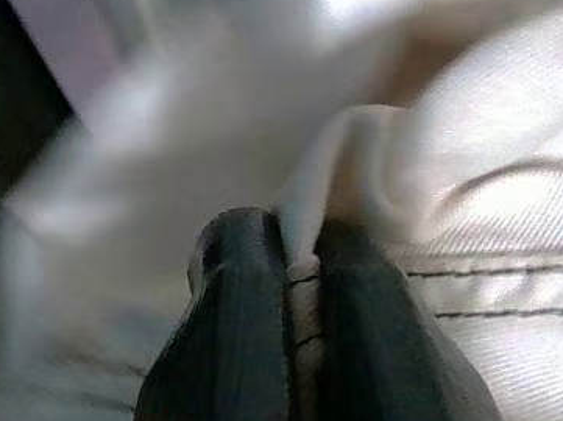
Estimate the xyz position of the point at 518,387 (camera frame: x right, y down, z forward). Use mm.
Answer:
(33, 24, 90)

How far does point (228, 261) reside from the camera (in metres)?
0.08

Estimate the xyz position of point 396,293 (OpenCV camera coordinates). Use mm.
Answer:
(13, 9, 73)

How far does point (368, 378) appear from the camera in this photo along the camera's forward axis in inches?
2.53

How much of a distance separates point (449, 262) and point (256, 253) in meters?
0.03

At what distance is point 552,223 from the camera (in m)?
0.10

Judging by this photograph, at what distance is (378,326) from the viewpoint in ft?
0.22

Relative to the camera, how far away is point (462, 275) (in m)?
0.09

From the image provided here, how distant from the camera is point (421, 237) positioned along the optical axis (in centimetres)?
9.2

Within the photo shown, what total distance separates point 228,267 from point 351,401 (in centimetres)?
2.1

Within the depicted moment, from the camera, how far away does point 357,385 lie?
6.4 cm

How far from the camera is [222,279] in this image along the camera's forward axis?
0.238 ft

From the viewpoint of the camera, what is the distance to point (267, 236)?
0.273ft

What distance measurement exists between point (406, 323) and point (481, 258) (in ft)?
0.10

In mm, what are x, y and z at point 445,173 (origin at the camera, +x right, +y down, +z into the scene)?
(24, -5, 94)

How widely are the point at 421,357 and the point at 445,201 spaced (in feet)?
0.11
